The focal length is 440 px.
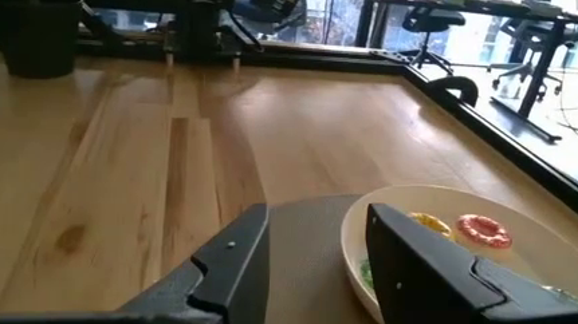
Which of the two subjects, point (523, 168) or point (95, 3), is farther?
point (95, 3)

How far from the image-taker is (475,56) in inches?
147.51

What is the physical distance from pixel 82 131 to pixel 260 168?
19.9 centimetres

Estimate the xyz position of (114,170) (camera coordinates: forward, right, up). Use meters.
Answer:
(0.406, -0.164, -0.008)

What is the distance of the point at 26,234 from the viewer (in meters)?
0.306

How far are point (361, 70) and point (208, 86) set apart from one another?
304 mm

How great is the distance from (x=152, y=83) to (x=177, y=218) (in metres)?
0.323

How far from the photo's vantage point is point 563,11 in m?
2.657

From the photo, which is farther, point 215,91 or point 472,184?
point 215,91

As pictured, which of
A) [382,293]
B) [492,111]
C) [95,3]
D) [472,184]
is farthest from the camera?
[492,111]

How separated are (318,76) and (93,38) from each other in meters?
0.377

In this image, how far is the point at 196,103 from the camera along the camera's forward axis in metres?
0.569

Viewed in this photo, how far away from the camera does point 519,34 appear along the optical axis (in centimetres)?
341.4

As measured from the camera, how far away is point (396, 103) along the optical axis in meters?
0.672

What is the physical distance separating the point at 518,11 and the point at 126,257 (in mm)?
2913

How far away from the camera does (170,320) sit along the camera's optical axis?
0.039 m

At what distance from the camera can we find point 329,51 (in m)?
0.819

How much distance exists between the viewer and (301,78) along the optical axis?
0.725 metres

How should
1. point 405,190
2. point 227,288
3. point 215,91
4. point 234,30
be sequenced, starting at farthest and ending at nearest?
point 234,30 → point 215,91 → point 405,190 → point 227,288

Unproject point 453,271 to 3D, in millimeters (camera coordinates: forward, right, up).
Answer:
(70, 26, -17)

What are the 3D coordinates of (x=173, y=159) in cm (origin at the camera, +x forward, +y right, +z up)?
(43.6, -11.6, 0.2)

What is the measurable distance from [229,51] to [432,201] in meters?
0.450

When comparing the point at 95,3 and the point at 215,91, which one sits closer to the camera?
the point at 215,91
